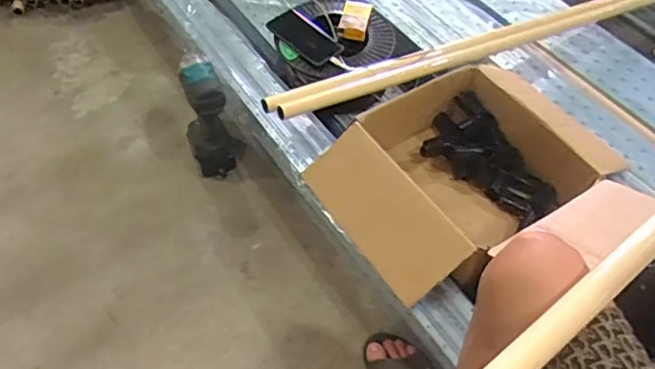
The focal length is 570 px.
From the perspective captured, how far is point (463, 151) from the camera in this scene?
1.06m

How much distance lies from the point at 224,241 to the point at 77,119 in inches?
18.36

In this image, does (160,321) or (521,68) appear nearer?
(160,321)

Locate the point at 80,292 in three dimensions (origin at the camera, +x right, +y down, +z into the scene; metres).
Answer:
(-0.450, 0.196, 1.027)

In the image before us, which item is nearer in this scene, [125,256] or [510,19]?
[125,256]

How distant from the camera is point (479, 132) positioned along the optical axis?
106.2cm

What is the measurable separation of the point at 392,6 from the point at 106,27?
2.310 feet

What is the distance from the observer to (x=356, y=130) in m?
0.94

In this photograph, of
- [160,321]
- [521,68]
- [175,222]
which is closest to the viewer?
[160,321]

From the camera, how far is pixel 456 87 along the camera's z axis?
3.538 ft

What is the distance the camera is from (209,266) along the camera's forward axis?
105.2 cm

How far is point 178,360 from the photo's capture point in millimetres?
966

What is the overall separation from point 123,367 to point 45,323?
166mm

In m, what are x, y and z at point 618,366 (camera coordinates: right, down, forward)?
(0.228, 0.143, 0.455)

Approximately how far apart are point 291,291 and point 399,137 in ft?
1.27

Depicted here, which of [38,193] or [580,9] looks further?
[580,9]

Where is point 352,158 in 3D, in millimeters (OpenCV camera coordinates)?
(40, -41, 931)

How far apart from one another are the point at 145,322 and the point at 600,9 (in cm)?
119.0

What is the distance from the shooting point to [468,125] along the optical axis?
1061mm

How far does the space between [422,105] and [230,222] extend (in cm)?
43.3

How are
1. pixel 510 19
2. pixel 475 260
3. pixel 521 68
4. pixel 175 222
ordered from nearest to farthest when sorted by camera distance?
1. pixel 475 260
2. pixel 175 222
3. pixel 521 68
4. pixel 510 19

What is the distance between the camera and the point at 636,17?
141.7 centimetres

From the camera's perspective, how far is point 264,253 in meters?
1.05
